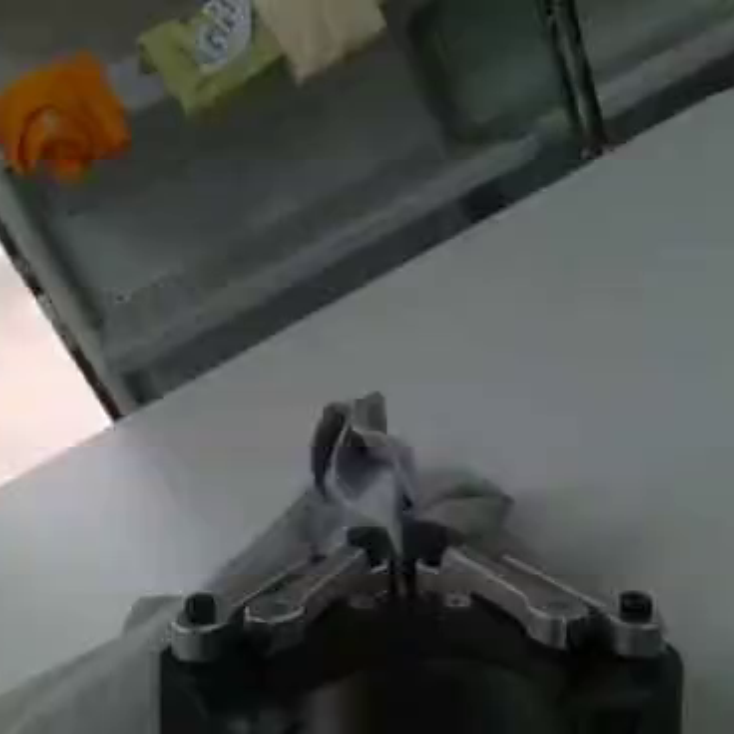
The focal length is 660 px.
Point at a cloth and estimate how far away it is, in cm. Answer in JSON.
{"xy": [56, 118], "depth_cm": 97.3}
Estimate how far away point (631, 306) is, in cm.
41.2
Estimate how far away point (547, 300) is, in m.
0.469
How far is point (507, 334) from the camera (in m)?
0.446
